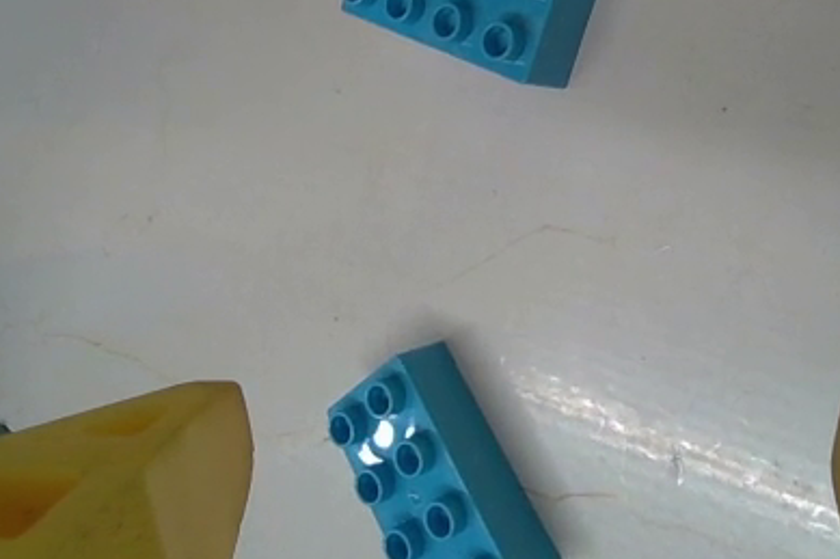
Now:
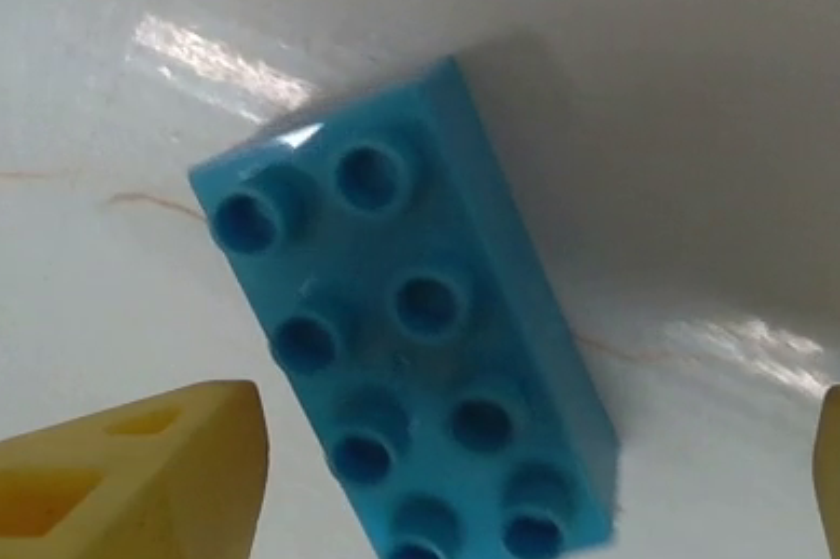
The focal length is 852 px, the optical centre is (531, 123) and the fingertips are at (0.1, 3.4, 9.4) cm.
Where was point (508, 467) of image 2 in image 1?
[463, 550]
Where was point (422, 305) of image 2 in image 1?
[406, 458]
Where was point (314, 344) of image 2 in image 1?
[372, 488]
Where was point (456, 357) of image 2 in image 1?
[423, 484]
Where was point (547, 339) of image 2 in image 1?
[480, 476]
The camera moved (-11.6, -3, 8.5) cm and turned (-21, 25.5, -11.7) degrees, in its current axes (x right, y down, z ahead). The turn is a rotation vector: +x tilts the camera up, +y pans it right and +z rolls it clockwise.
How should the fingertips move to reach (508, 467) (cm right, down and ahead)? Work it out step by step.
In image 1: (463, 550)
Lens distortion: small
Corrected for the turn = (463, 550) rotated by (21, -25.5, 11.7) degrees = (6, 178)
Disparity in x = 6 - 508 = -502 px
Pixels from centre = 6 - 531 = -525 px
Depth = (focal length * move right - pixels from centre * move ahead) / disparity = (852 * (-11.6) - (-525) * 8.5) / (-502) = (-9883.2 - (-4462.5)) / (-502) = -5420.7 / (-502) = 10.8 cm
Right of the camera = (x - centre x) * depth / focal length = (508 - 531) * 10.8 / 852 = -0.3 cm
Down from the camera = (y - centre y) * depth / focal length = (467 - 123) * 10.8 / 852 = 4.4 cm
From the fingertips = (right, down, depth) - fingertips = (-0.3, 4.4, 10.8) - (0.1, 3.4, 9.4) = (-0.4, 1.0, 1.4) cm
Would closing now pinch that exact spot? maybe
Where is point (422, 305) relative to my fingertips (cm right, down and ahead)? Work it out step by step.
In image 1: (406, 458)
Lens distortion: small
Corrected for the turn = (406, 458) rotated by (21, -25.5, 11.7) degrees = (-60, 80)
Disparity in x = -60 - 422 = -482 px
Pixels from centre = -60 - 531 = -591 px
Depth = (focal length * move right - pixels from centre * move ahead) / disparity = (852 * (-11.6) - (-591) * 8.5) / (-482) = (-9883.2 - (-5023.5)) / (-482) = -4859.7 / (-482) = 10.1 cm
Right of the camera = (x - centre x) * depth / focal length = (422 - 531) * 10.1 / 852 = -1.3 cm
Down from the camera = (y - centre y) * depth / focal length = (305 - 123) * 10.1 / 852 = 2.2 cm
From the fingertips = (right, down, depth) - fingertips = (-1.3, 2.2, 10.1) - (0.1, 3.4, 9.4) = (-1.4, -1.2, 0.7) cm
Would closing now pinch that exact spot? maybe
